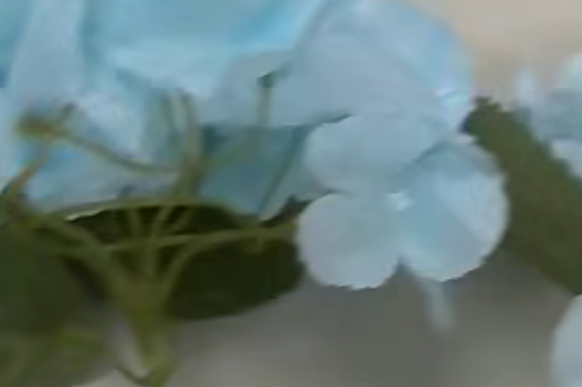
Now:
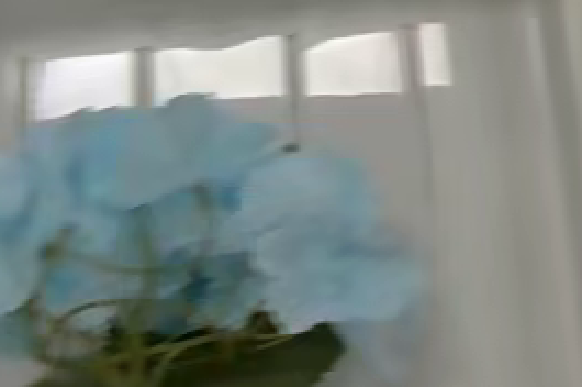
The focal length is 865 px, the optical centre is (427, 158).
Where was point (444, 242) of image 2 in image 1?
out of view
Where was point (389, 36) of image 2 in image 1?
out of view
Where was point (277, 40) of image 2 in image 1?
out of view
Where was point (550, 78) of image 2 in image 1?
out of view
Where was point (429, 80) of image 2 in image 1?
out of view
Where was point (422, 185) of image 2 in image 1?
out of view
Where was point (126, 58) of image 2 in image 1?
out of view
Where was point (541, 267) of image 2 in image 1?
out of view
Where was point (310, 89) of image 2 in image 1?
out of view
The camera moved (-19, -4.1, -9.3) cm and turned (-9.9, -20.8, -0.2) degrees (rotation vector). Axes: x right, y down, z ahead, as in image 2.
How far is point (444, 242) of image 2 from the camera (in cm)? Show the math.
In image 1: out of view, so can't triangulate
Depth by eye ≈ 33.5 cm
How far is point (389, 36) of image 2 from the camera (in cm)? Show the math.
In image 1: out of view, so can't triangulate
Depth by eye ≈ 35.6 cm
